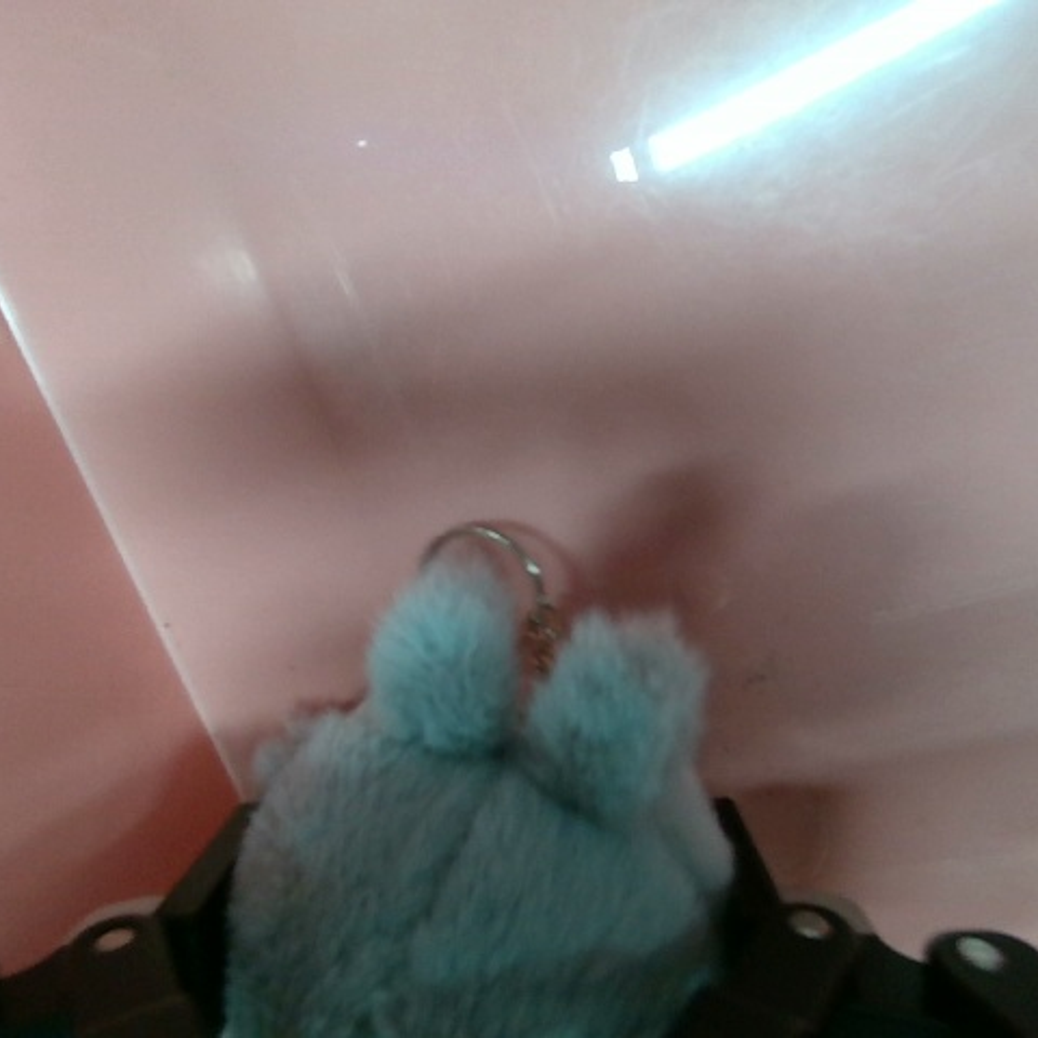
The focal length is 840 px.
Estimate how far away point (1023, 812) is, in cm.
15.2
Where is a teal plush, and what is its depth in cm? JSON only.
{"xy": [481, 866], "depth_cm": 11.2}
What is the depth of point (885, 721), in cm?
15.0
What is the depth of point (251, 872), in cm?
11.7
